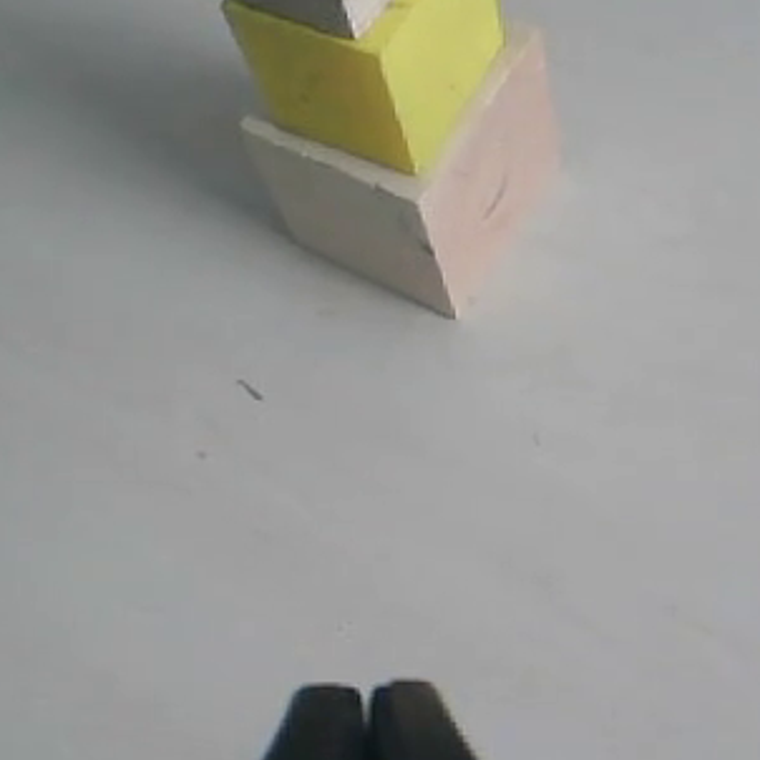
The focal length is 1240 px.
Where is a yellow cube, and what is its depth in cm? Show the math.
Location: (381, 96)
Endpoints: (270, 110), (498, 11)
Size in the image = sqrt((498 - 270)^2 + (110 - 11)^2) = 249 px
True size ≈ 8.2 cm
Depth = focal length * true size / size in the image = 1240 * 8.2 / 249 = 40.8 cm
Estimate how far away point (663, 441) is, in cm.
43.9
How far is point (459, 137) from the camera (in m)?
0.42
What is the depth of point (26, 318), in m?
0.53
